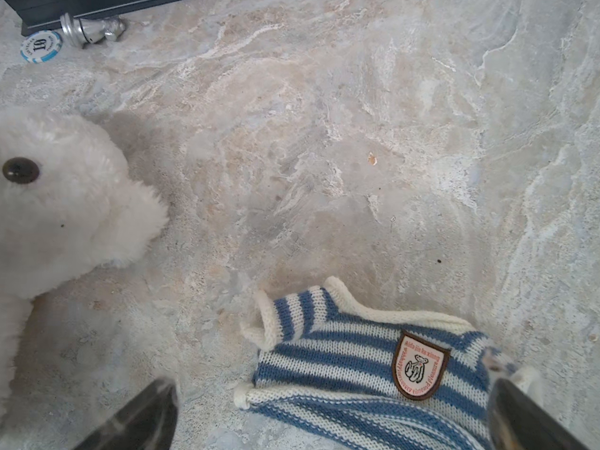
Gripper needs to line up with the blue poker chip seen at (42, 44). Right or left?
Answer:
left
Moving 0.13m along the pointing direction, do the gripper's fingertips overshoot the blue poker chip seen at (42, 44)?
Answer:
nope
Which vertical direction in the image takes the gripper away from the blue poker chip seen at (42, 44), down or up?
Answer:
down
